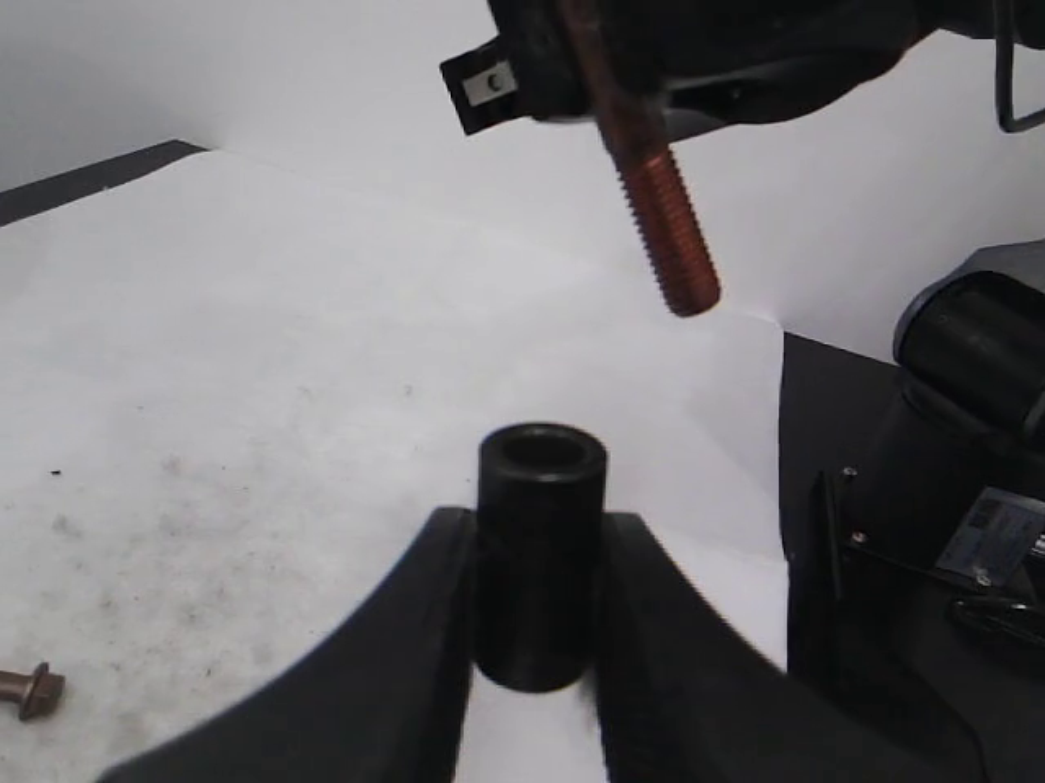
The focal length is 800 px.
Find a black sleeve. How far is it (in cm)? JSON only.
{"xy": [541, 539], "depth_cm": 10.5}
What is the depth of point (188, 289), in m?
0.59
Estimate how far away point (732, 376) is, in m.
0.64
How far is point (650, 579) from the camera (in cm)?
9.5
